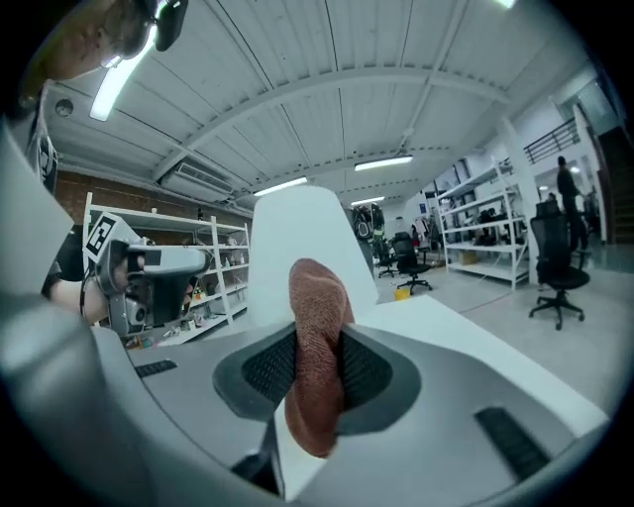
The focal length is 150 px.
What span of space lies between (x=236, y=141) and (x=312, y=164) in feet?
5.09

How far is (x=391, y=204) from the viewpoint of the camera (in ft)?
15.41

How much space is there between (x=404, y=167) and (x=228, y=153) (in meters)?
3.84

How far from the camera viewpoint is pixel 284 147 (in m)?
2.21

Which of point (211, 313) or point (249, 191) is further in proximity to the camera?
point (249, 191)

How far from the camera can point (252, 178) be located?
117.42 inches

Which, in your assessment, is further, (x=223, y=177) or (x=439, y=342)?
(x=223, y=177)

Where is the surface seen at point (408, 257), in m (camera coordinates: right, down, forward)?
(1.675, 0.112, 2.523)

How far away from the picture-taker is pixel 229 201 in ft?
10.70

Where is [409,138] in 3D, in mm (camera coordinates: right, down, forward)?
(1677, -2086, 2094)

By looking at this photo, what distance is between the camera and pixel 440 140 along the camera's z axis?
201.7cm

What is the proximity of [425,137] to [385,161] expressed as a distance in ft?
3.17

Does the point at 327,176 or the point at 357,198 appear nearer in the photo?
the point at 327,176

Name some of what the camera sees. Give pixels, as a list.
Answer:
- shade (303,244)
- cloth (318,347)

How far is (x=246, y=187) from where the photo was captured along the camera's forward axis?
3199mm

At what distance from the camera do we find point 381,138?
2.16 metres

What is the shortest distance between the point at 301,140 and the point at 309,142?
0.14 metres

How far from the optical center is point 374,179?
12.335ft
